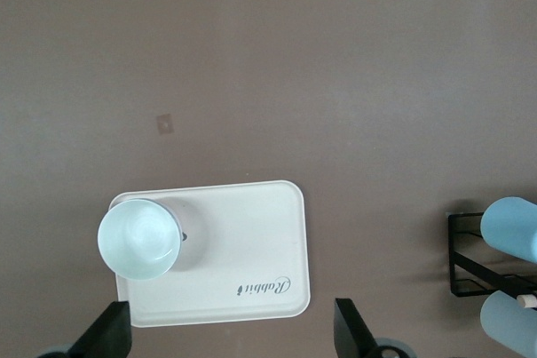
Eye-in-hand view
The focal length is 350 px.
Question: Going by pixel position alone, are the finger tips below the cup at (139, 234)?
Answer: Yes

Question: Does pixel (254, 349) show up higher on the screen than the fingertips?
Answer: No

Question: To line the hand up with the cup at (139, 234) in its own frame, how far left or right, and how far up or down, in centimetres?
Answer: Left 17.1 centimetres; down 6.2 centimetres

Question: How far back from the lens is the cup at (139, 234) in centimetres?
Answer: 53.5 centimetres

